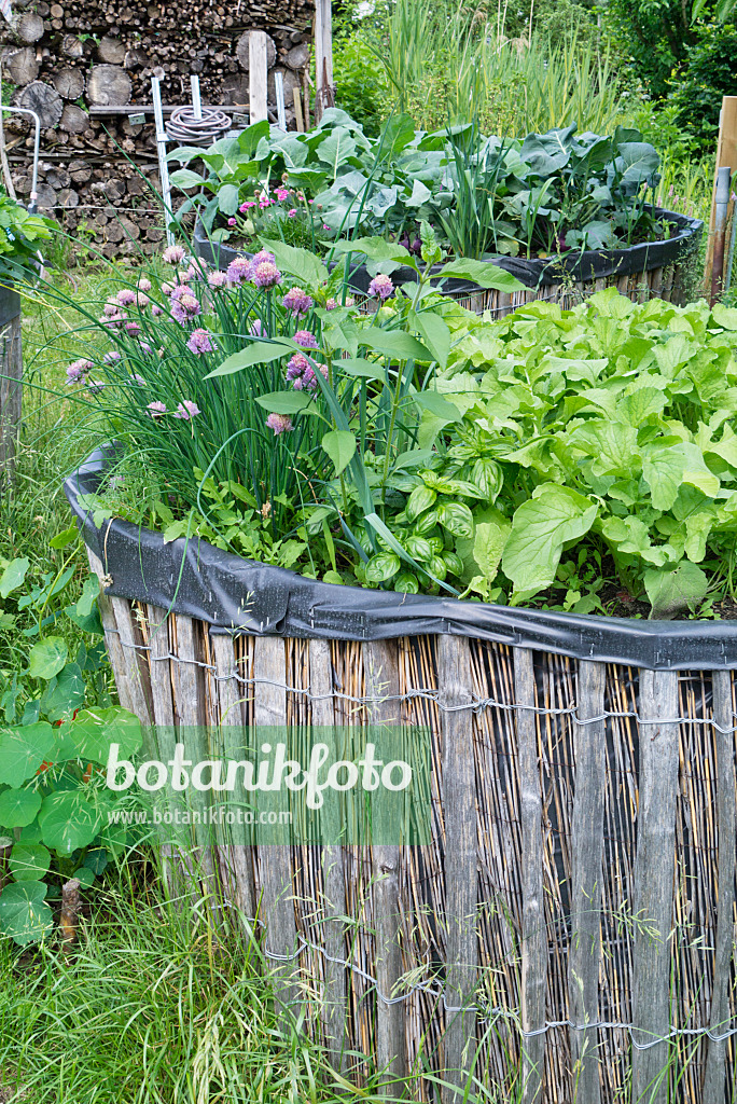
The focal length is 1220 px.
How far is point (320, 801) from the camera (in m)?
2.230
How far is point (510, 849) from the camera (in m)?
2.155
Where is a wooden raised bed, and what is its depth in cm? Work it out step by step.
Location: (554, 275)
Opposite edges: (200, 258), (691, 271)
Size in the image = √((691 − 200)² + (271 − 258)²) = 491 px
Physical size ≈ 154.7 cm
Depth = focal length × physical size / size in the image = 1220 × 154.7 / 491 = 384.4 cm
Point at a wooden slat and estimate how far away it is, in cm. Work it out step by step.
Location: (386, 875)
Opposite edges: (379, 640), (393, 1094)
Size in the image = √((393 − 379)² + (1094 − 640)²) = 454 px
Physical size ≈ 82.0 cm
Depth = focal length × physical size / size in the image = 1220 × 82.0 / 454 = 220.4 cm
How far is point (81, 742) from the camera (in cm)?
239.4
